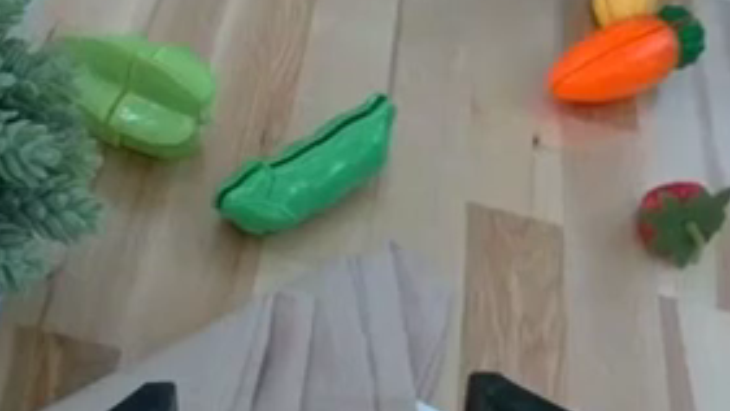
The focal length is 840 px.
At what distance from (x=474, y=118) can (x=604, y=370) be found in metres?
0.140

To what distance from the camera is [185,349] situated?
284 millimetres

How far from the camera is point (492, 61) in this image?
18.33 inches

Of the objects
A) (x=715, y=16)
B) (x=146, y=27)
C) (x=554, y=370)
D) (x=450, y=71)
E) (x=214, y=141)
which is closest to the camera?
(x=554, y=370)

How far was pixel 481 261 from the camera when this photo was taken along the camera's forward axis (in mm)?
381

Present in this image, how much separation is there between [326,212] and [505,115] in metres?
0.121

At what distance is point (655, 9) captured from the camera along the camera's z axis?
0.501m

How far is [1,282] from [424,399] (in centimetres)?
16.9

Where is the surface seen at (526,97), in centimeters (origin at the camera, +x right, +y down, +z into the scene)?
(8.0, -5.5, 45.5)

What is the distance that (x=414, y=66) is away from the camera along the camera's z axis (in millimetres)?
446

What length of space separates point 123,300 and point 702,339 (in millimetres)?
251

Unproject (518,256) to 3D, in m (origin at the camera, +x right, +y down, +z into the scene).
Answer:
(0.067, 0.023, 0.389)

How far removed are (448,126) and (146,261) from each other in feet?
0.559

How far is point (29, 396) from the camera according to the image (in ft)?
0.930

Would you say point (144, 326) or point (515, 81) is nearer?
point (144, 326)

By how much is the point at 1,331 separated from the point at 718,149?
36.9 cm

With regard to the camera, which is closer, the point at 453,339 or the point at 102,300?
the point at 102,300

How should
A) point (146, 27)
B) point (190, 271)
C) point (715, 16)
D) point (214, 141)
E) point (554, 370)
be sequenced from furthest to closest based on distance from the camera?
point (715, 16), point (146, 27), point (214, 141), point (554, 370), point (190, 271)

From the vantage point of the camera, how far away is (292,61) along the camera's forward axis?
42.5 centimetres

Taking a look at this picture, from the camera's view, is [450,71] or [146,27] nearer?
[146,27]

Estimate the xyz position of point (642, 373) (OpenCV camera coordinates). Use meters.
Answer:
(0.115, 0.071, 0.368)

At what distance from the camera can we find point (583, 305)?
381 millimetres

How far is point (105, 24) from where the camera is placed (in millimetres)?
405
